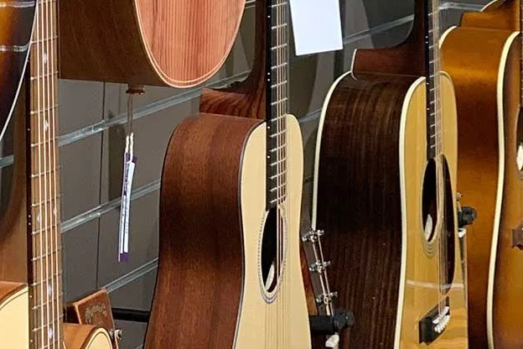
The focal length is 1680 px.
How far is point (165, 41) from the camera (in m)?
1.807
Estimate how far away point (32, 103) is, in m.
1.727
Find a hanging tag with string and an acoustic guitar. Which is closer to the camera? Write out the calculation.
Hanging tag with string: at (127, 181), depth ~ 209.2 cm
Acoustic guitar: at (502, 168), depth ~ 282.9 cm
Comparison: 209.2 < 282.9
Closer to the camera: hanging tag with string
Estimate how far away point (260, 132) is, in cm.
213.8
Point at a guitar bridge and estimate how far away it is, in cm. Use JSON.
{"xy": [434, 323], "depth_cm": 254.6}
